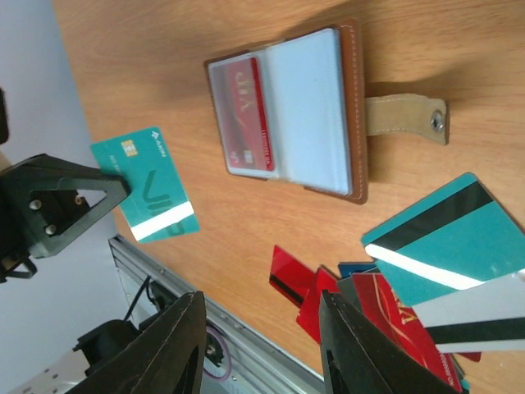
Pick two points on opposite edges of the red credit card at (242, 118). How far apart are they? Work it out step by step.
True size ≈ 8.3 cm
Edges: (234, 62), (251, 168)
Apparent size = √((251 − 234)² + (168 − 62)²) = 107 px
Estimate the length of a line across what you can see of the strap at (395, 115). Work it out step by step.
True size ≈ 4.2 cm
Edges: (366, 112), (447, 121)
Apparent size = √((447 − 366)² + (121 − 112)²) = 81 px
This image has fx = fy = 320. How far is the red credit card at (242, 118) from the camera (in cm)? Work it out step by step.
Depth = focal length × true size ÷ apparent size = 320 × 8.3 ÷ 107 = 24.8 cm
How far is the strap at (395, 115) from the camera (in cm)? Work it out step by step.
Depth = focal length × true size ÷ apparent size = 320 × 4.2 ÷ 81 = 16.6 cm
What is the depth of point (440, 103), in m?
0.15
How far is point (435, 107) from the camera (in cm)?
15.8
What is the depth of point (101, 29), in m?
0.42
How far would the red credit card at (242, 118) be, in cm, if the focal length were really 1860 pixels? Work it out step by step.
Depth = focal length × true size ÷ apparent size = 1860 × 8.3 ÷ 107 = 144.3 cm
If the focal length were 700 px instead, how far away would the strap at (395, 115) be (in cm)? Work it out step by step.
Depth = focal length × true size ÷ apparent size = 700 × 4.2 ÷ 81 = 36.3 cm
